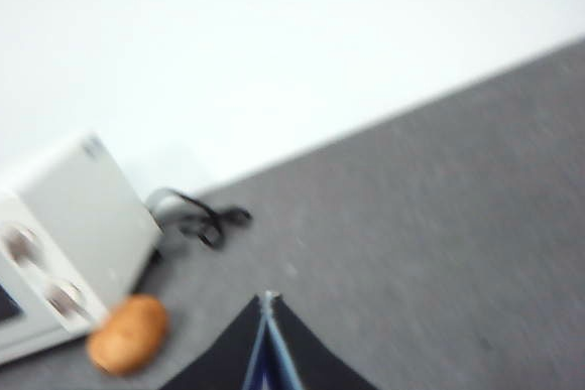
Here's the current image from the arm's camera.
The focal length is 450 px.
Input: For alignment with the potato, how should the TCP move across and up or down in its own frame? A rough figure will do.
Output: 5 inches left and 8 inches down.
Input: Please report the distance between the lens and the potato. A rough figure will do.
Output: Looks like 18 inches.
